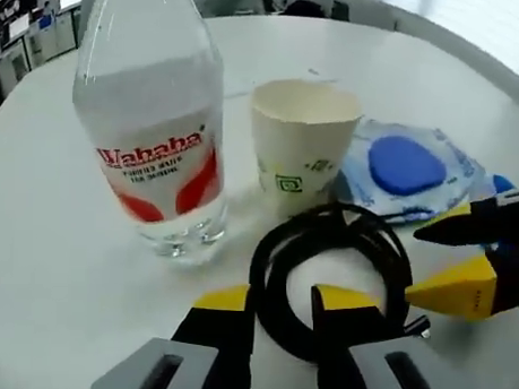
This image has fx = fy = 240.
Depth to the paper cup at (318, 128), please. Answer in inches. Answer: roughly 5.1 in
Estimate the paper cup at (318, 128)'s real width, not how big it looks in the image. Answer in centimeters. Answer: roughly 5.8 cm
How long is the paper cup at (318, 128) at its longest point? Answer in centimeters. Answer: roughly 9.2 cm
